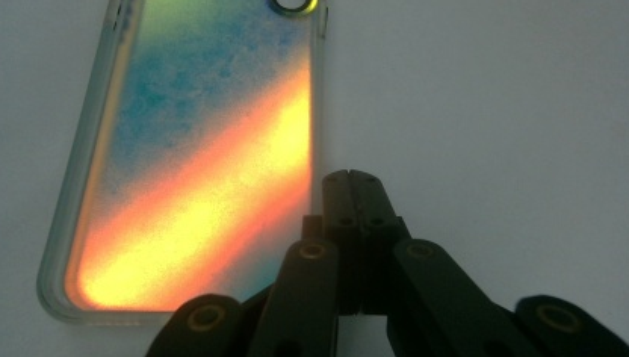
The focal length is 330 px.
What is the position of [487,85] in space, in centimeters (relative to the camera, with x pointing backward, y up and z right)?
(-14.0, 4.0, 7.5)

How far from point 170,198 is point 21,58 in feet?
0.234

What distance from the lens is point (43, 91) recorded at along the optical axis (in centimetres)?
11.1

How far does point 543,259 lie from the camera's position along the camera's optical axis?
0.122 metres

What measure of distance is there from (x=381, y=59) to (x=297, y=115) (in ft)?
0.147

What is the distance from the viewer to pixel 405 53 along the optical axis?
13.8 cm

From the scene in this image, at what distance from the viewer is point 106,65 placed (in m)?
0.117

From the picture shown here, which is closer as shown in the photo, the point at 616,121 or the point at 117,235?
the point at 117,235

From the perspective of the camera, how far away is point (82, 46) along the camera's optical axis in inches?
4.62

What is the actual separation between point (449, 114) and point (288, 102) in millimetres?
66

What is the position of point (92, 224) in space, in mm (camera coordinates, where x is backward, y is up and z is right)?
(-104, -15, -70)

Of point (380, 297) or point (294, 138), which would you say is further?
point (294, 138)

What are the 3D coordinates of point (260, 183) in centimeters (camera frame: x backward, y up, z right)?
(-11.5, -0.2, -1.9)

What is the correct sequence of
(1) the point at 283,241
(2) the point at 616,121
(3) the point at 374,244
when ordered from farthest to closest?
(2) the point at 616,121, (1) the point at 283,241, (3) the point at 374,244

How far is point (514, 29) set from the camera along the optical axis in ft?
0.494

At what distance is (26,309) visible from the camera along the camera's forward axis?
0.095m

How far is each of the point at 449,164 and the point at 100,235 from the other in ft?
0.411

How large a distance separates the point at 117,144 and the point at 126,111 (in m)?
0.012

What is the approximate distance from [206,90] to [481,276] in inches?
4.73

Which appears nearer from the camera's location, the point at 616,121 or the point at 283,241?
the point at 283,241

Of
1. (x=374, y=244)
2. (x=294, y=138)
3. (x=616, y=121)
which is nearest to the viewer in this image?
(x=374, y=244)

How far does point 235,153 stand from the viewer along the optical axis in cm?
11.6

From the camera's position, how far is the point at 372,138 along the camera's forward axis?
0.126m
